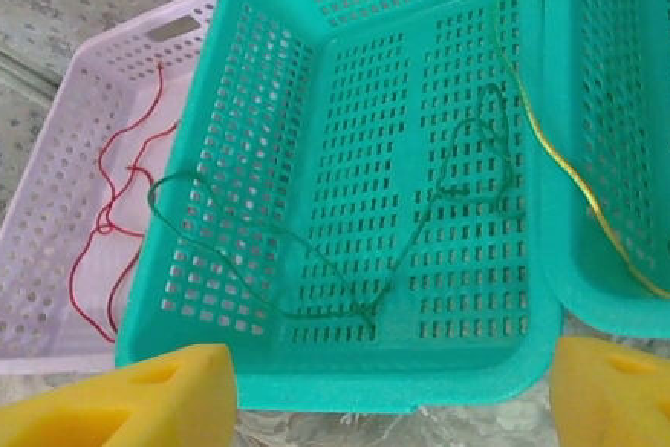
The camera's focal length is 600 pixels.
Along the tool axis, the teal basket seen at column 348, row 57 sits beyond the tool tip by 0.436 m.
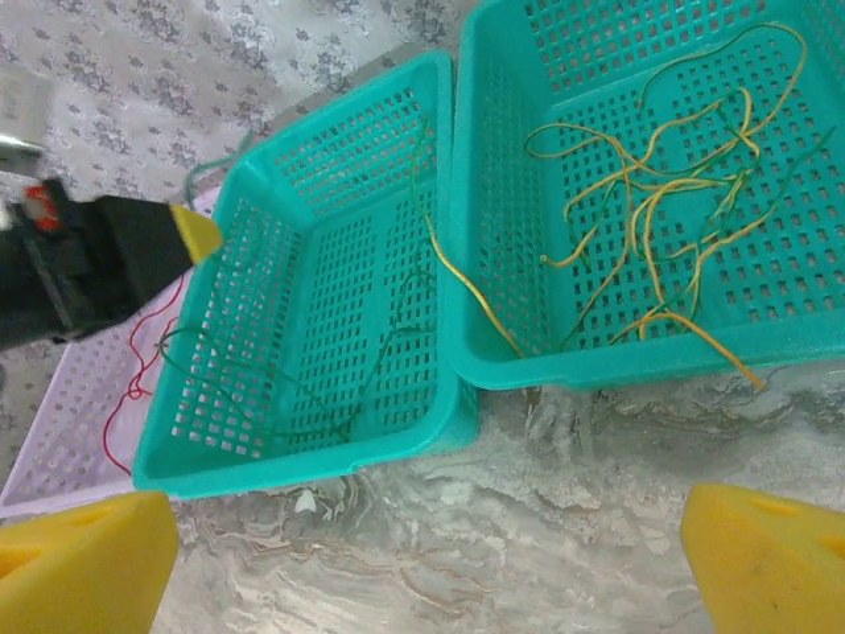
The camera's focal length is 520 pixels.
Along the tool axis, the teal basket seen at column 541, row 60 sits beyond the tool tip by 0.423 m.
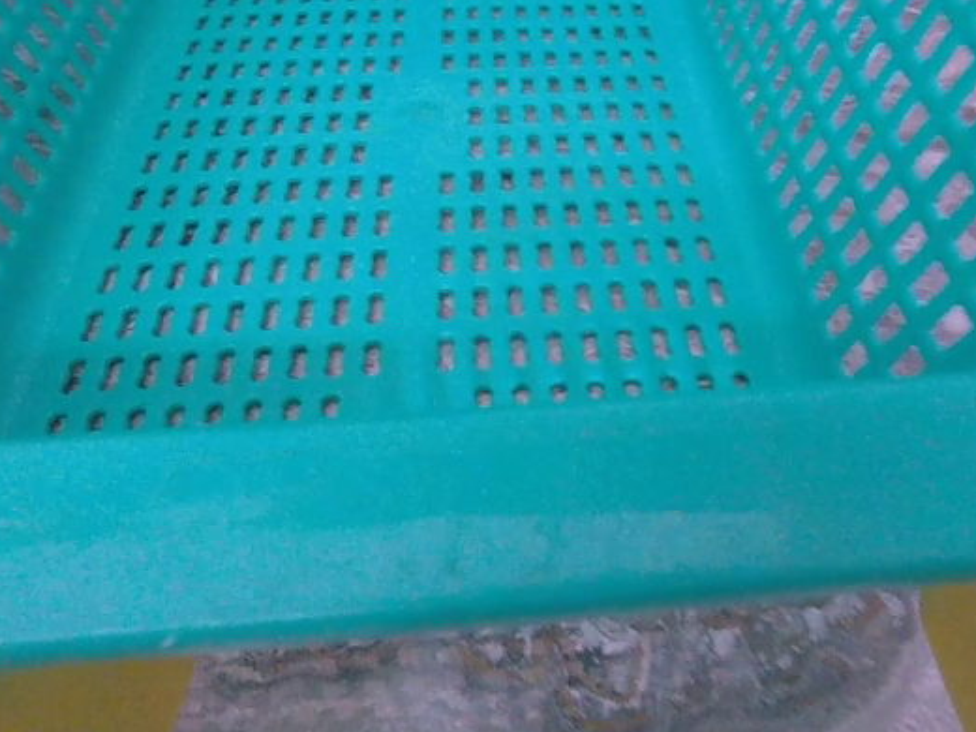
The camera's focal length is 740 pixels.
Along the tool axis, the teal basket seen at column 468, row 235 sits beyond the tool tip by 0.126 m.
